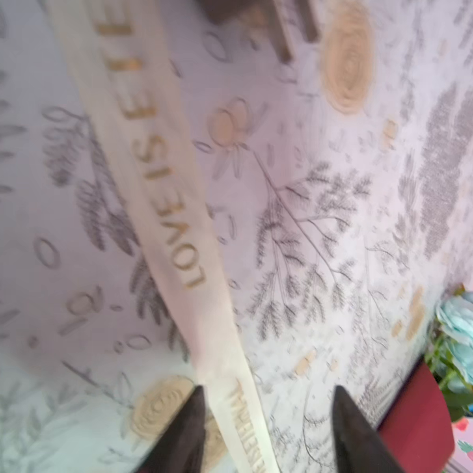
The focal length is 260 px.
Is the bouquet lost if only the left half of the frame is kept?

yes

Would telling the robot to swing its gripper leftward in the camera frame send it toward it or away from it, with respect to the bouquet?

away from it

